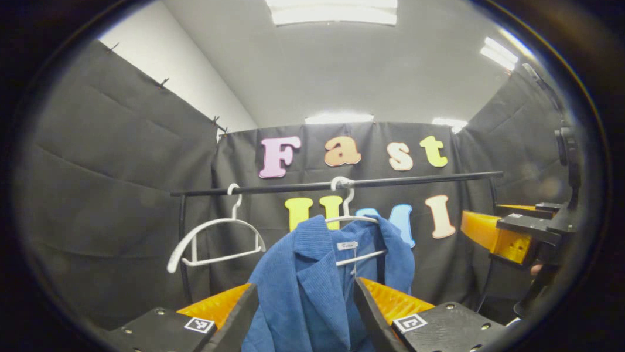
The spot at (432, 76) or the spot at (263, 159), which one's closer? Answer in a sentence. Comparing the spot at (263, 159) with the spot at (432, 76), the nearer to the camera is the spot at (263, 159).
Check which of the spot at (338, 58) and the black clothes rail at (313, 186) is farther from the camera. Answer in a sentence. Looking at the spot at (338, 58) and the black clothes rail at (313, 186), the one further back is the spot at (338, 58).
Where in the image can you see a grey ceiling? (341, 73)
